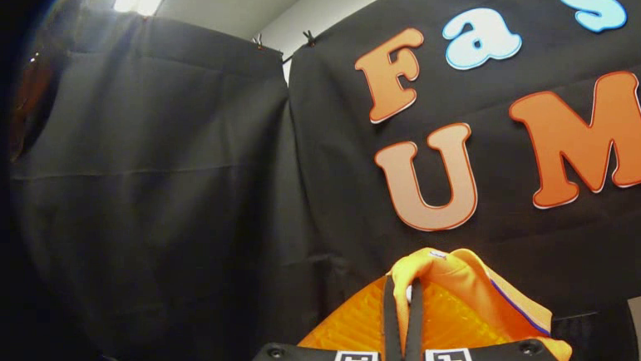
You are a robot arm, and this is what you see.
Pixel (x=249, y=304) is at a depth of 800 mm.
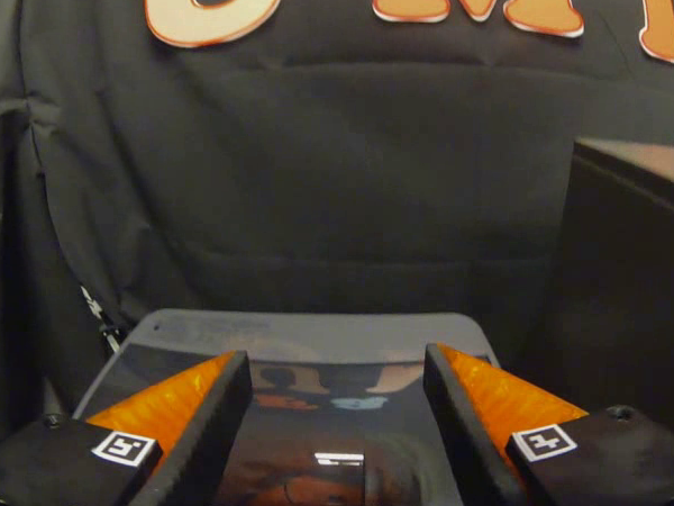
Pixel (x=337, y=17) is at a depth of 438 mm.
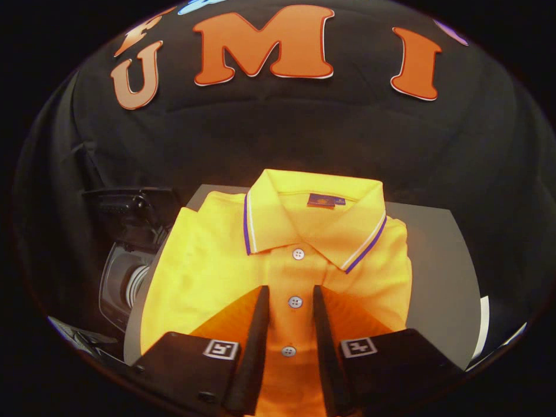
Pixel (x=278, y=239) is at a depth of 171 mm.
